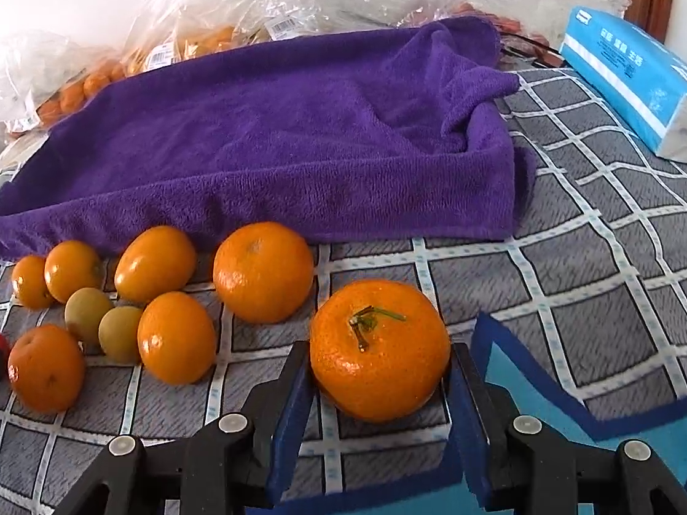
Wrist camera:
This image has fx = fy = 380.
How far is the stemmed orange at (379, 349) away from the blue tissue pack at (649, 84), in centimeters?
24.9 cm
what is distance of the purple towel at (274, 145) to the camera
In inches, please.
8.6 in
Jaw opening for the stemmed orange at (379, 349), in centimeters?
3.8 cm
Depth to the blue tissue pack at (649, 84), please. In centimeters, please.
18.9 cm
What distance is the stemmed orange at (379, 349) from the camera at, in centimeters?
9.2 cm
